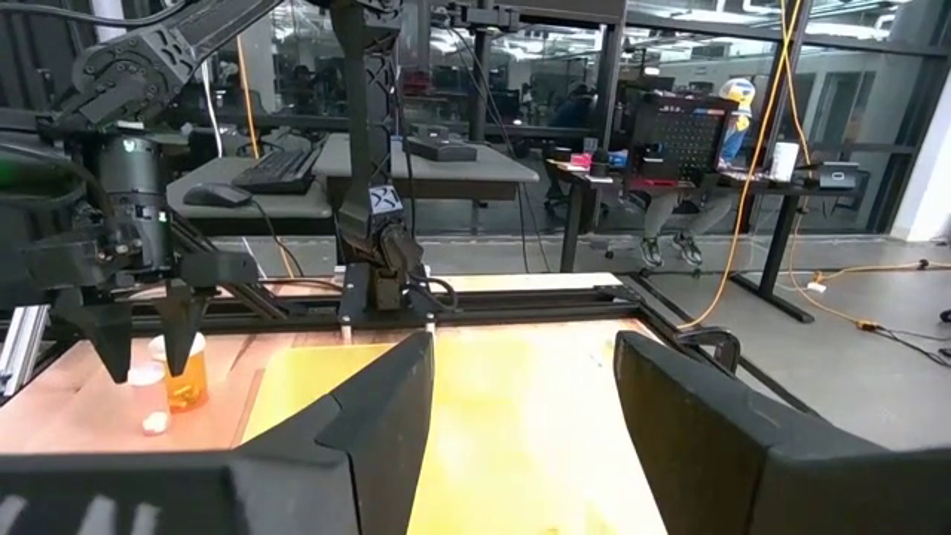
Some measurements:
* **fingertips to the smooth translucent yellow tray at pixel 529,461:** 358 mm.
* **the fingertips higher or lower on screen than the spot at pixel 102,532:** Higher.
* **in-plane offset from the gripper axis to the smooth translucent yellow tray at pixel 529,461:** Right by 27 mm and down by 257 mm.
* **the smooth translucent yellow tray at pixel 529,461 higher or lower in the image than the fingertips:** Lower.
